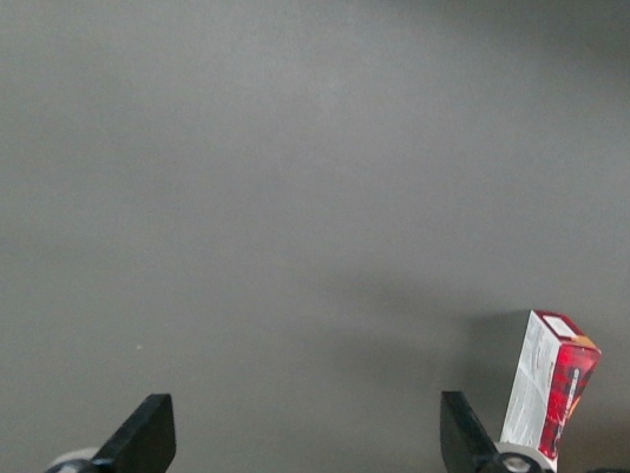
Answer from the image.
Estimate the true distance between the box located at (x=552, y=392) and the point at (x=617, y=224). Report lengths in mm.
Best guess: 209 mm.
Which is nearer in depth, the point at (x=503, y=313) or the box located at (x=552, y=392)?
I'd say the box located at (x=552, y=392).
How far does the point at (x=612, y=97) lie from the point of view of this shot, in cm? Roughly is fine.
Depth: 48 cm.
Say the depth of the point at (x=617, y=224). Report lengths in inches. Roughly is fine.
It's 20 in away.
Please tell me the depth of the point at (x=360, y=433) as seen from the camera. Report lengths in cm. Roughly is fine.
Close to 59 cm.
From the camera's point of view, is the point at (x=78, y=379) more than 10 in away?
yes
